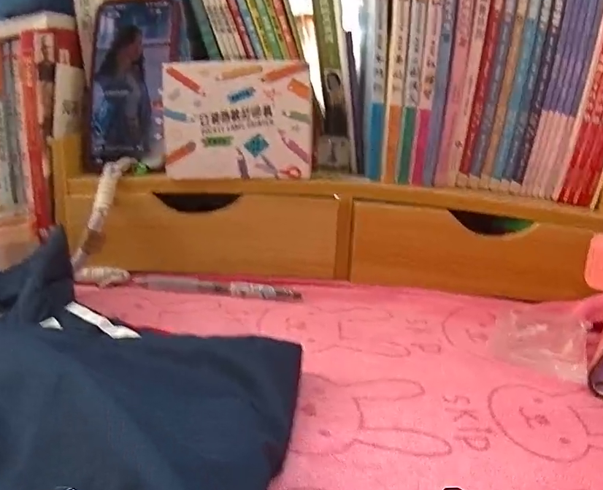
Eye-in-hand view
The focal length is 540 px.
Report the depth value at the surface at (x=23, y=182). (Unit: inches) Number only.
19.0
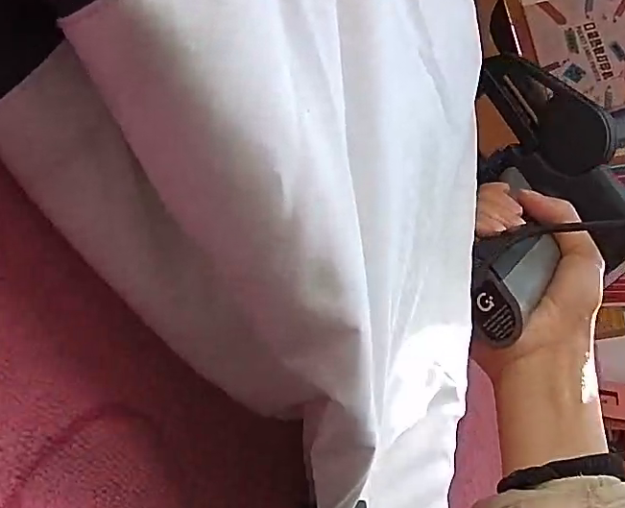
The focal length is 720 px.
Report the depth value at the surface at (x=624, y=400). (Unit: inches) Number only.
25.1
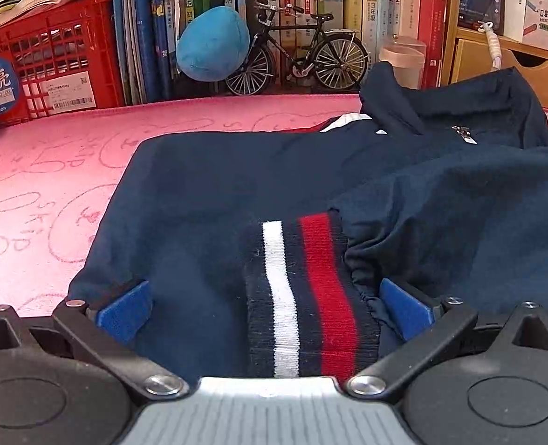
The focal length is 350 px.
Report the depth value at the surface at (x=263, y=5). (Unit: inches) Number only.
12.7
